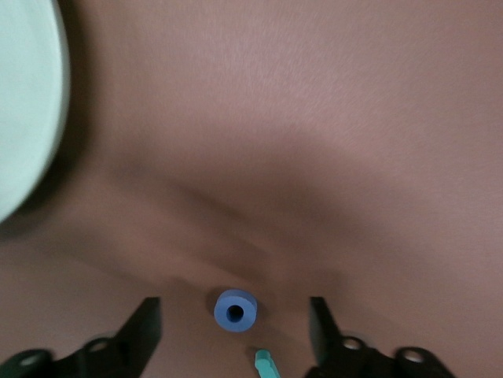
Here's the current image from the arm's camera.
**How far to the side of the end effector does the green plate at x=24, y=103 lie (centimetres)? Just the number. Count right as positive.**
-10.8

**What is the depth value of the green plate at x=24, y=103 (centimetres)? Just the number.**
15.7

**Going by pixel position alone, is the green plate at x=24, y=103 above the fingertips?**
yes

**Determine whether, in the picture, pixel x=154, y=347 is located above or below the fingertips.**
below

